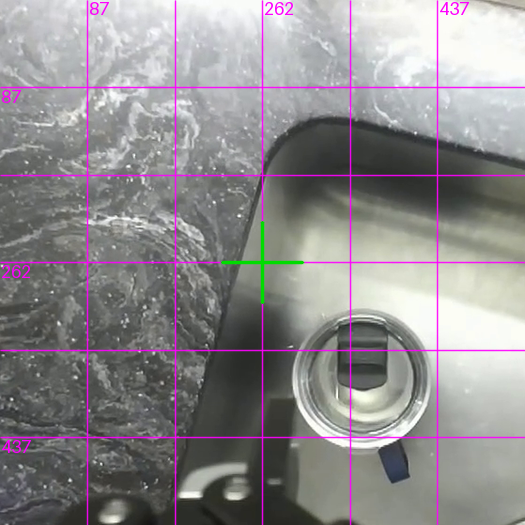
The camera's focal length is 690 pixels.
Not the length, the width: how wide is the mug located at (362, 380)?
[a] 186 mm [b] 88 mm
[b]
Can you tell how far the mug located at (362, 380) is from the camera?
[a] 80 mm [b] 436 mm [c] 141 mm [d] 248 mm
[b]
